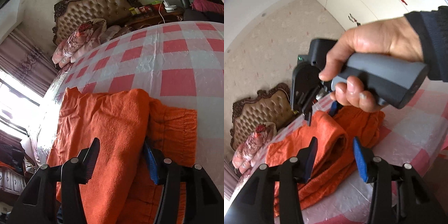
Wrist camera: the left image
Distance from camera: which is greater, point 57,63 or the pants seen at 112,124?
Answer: Point 57,63.
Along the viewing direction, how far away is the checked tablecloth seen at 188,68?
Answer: Approximately 12.9 centimetres.
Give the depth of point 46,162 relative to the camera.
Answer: Approximately 29.1 centimetres.
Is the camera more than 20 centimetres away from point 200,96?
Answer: No.
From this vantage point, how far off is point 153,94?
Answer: Approximately 15.3 centimetres.
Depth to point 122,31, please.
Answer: Approximately 97.3 centimetres.
